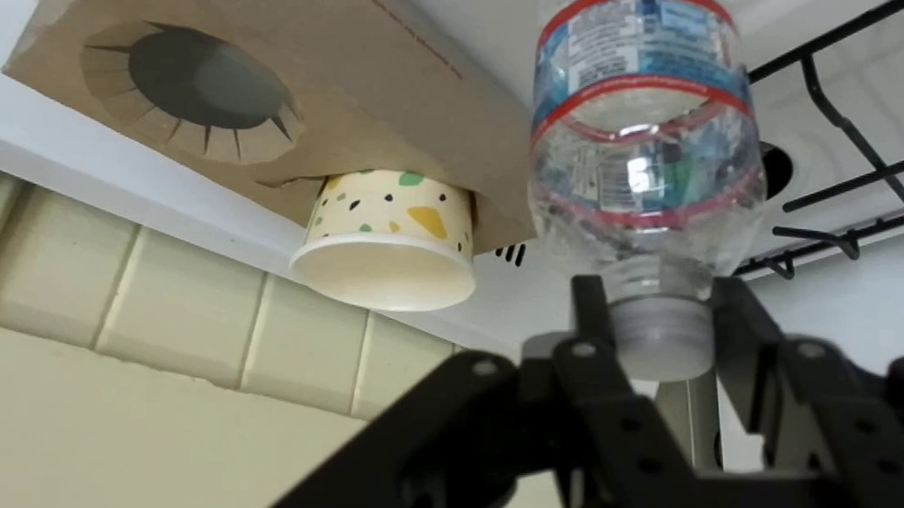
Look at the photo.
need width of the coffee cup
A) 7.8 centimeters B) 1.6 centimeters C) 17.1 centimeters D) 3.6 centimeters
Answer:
A
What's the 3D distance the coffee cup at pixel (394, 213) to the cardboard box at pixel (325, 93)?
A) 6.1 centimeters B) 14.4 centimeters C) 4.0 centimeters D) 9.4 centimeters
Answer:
A
